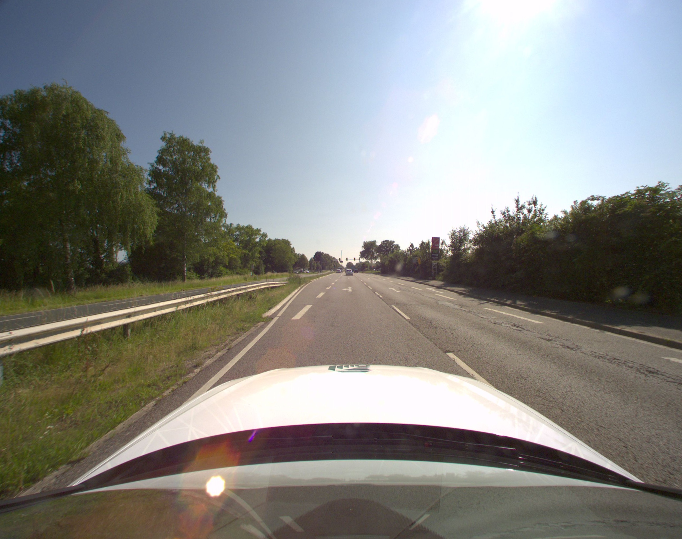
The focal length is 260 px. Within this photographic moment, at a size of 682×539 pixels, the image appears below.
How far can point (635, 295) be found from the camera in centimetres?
906

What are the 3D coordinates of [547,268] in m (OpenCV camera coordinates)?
(9.87, 0.02, 12.46)

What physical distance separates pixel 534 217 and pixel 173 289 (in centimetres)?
3272

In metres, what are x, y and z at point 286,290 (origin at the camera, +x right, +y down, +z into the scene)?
(-3.95, 1.46, 16.97)

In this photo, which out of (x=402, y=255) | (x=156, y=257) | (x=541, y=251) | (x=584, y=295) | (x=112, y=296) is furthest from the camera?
(x=402, y=255)

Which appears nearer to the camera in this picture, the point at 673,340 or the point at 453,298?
the point at 673,340

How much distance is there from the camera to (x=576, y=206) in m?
10.5

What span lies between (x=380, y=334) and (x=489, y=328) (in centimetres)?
301

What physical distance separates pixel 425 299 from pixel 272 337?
8924 millimetres

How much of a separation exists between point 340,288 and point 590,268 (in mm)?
14391

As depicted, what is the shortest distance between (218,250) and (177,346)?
180ft

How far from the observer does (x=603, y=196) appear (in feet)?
33.5

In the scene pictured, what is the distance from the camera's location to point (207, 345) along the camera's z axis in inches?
230

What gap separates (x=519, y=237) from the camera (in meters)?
13.6

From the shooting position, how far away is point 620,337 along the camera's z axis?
6.05m

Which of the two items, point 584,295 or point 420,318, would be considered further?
point 584,295

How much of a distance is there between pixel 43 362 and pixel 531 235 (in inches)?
648

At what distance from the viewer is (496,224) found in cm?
1647

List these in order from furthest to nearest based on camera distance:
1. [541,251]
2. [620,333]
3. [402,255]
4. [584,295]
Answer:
1. [402,255]
2. [541,251]
3. [584,295]
4. [620,333]

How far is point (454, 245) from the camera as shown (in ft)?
82.8

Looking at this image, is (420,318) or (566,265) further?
(566,265)

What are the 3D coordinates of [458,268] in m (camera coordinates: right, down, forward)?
(11.17, 0.00, 25.22)

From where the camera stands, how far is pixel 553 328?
694 centimetres
